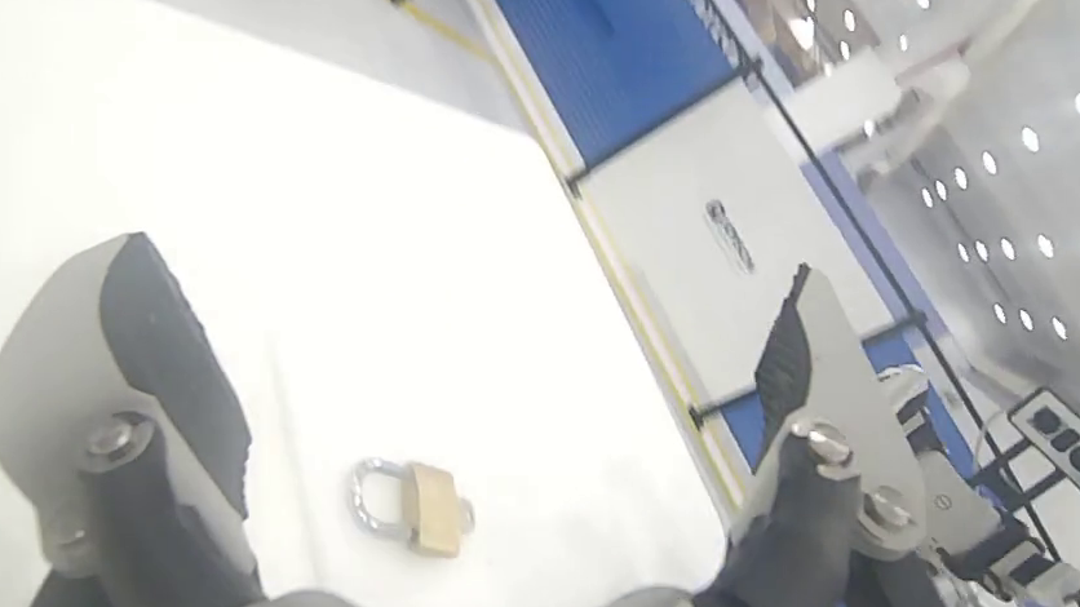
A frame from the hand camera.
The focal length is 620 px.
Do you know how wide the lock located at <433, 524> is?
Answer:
0.042 metres.
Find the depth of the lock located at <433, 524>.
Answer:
0.337 metres.
